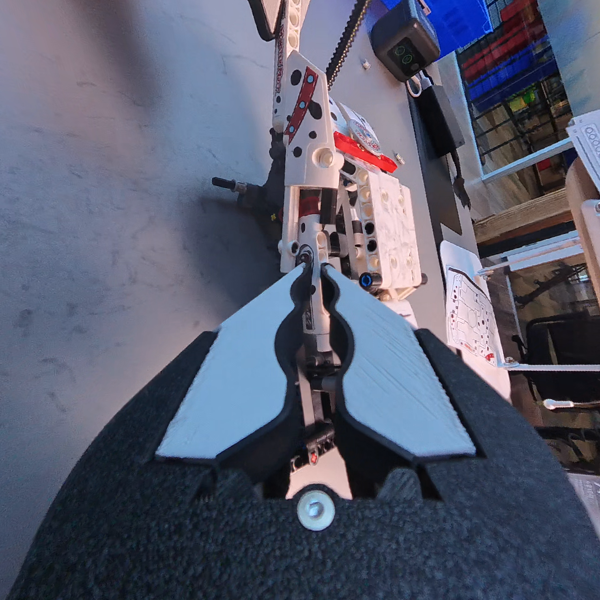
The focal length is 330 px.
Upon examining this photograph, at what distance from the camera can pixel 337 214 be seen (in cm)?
15.7

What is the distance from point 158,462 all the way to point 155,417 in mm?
11

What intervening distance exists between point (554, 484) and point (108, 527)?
3.04 inches

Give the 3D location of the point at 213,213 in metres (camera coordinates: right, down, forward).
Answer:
(-0.049, -0.050, 0.192)

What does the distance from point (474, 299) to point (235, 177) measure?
360 mm

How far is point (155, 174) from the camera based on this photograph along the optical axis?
6.81 inches

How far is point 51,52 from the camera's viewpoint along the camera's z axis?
152 mm

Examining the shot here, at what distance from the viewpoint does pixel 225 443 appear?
0.066 metres

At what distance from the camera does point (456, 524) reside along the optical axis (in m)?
0.049

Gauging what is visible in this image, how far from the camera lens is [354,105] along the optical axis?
0.346 meters

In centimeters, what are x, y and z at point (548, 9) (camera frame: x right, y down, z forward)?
(272.9, -318.3, 341.7)

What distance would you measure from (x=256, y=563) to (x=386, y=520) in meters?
0.020

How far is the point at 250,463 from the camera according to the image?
2.66 inches

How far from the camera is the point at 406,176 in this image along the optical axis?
400 millimetres

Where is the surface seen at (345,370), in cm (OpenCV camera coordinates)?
(1.3, 2.0, 9.1)

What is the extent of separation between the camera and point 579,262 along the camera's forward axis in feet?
10.246

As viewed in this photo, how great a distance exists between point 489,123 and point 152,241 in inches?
212.23
